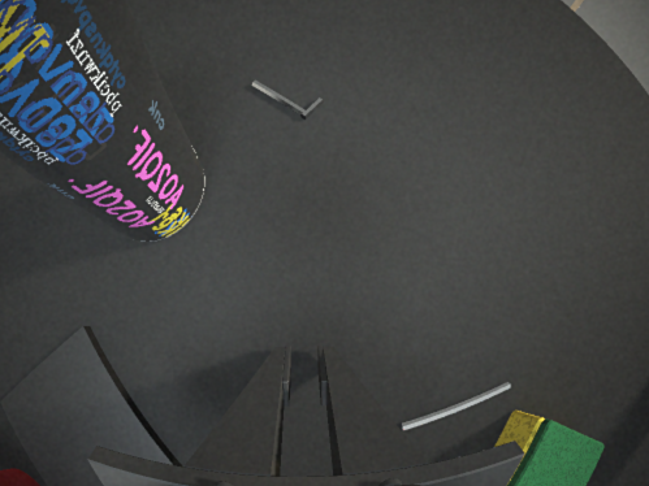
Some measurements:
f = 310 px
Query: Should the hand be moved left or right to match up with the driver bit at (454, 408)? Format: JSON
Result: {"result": "right"}
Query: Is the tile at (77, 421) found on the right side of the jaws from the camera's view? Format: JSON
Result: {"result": false}
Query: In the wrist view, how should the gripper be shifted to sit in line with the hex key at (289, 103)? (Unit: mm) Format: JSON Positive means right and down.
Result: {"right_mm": -7, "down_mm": -115}
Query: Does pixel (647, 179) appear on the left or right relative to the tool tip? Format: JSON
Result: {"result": "right"}
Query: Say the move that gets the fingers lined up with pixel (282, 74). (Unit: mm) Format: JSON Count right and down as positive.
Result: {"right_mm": -12, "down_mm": -137}
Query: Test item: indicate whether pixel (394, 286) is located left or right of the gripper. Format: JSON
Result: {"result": "right"}
